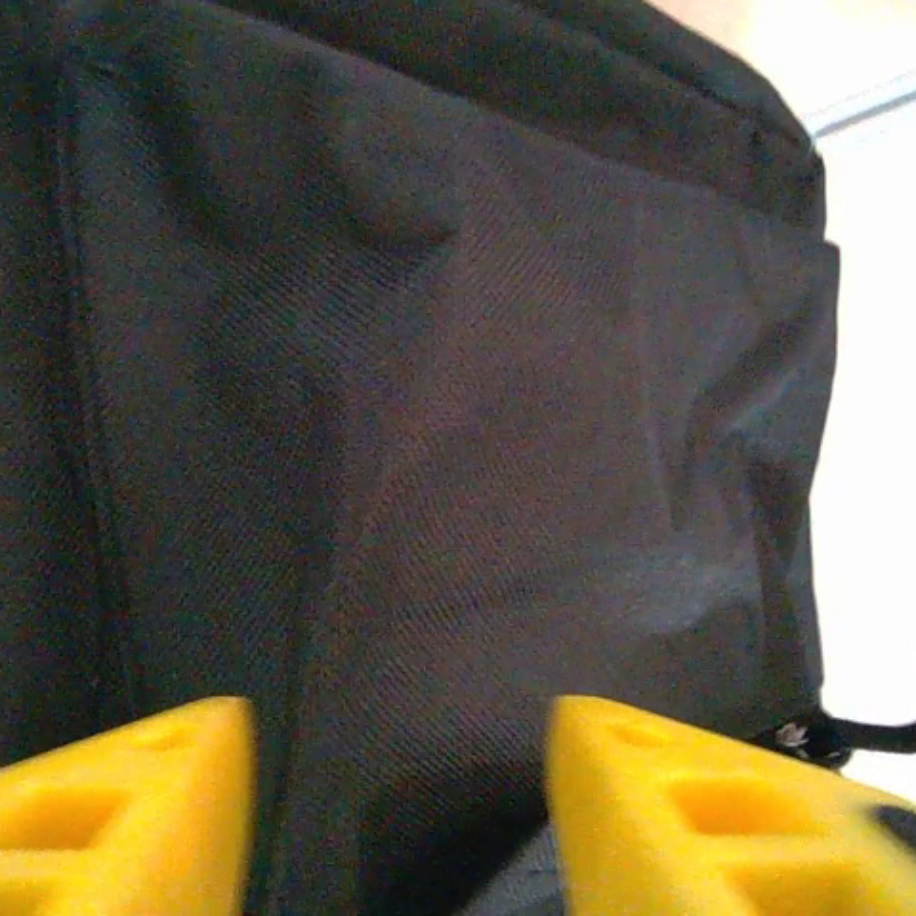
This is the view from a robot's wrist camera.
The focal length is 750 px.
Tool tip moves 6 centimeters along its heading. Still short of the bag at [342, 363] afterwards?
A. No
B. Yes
A
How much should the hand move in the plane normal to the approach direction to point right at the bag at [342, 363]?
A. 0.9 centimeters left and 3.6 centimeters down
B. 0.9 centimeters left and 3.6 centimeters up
B
